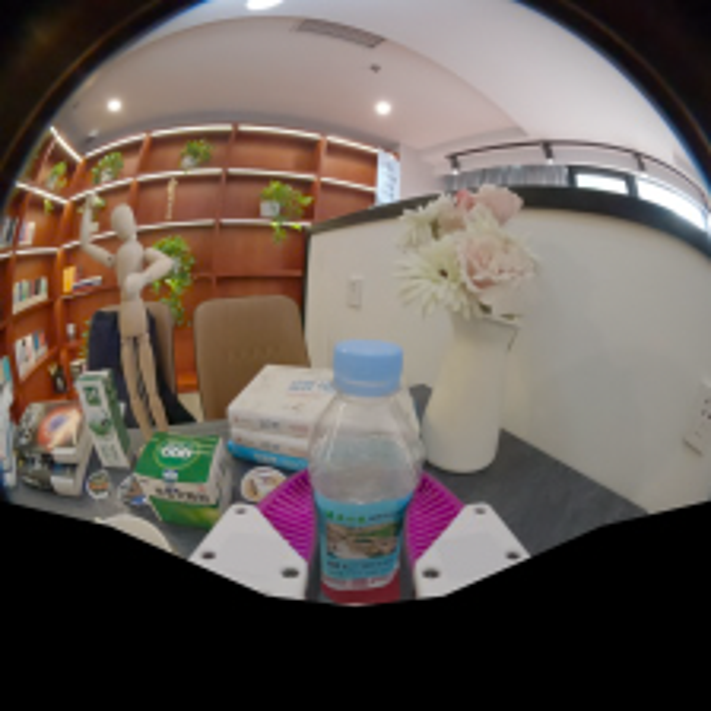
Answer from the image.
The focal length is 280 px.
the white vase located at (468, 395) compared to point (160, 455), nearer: point (160, 455)
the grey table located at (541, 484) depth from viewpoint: 11.4 in
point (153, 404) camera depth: 10.1 in
